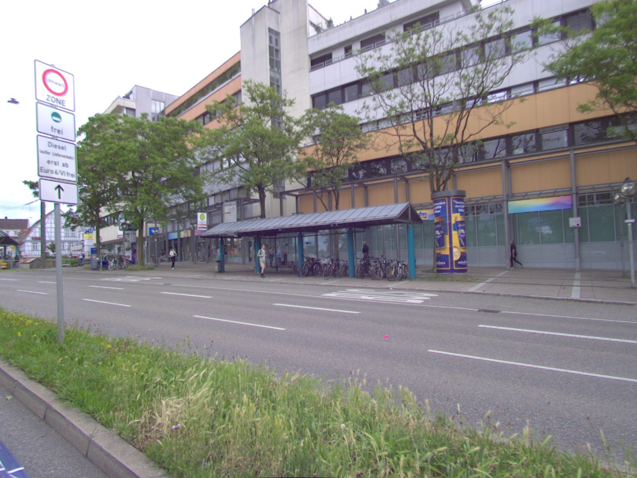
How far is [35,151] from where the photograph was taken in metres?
5.40

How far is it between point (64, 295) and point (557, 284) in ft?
66.6

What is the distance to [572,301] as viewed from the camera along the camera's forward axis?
13103 millimetres

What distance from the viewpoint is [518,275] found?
21068mm

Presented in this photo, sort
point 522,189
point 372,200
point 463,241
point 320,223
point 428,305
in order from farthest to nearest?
point 372,200 → point 522,189 → point 320,223 → point 463,241 → point 428,305

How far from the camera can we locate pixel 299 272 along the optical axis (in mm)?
23193

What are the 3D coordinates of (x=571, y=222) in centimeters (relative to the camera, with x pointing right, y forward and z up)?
(1357, 2206, 86)

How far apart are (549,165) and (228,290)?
20.4 m

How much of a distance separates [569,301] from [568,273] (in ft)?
31.8

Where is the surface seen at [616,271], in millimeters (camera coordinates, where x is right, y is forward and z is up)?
(16015, 22254, -1696)

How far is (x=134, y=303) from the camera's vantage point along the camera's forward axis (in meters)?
13.2

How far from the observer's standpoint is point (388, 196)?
3044 cm

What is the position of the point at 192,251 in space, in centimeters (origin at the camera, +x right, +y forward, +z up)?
(-1359, 4226, -129)

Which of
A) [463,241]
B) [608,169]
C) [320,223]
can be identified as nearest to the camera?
[463,241]

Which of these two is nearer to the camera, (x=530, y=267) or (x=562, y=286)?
(x=562, y=286)

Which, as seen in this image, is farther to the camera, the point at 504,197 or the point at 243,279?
the point at 504,197

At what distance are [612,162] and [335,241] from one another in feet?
60.9

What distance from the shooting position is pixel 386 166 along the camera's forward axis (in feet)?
102

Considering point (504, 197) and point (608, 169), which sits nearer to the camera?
point (608, 169)

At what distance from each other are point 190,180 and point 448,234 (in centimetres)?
2263

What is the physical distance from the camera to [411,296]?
15.1m

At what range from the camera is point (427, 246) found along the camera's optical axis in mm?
28866

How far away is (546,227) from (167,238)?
128 feet
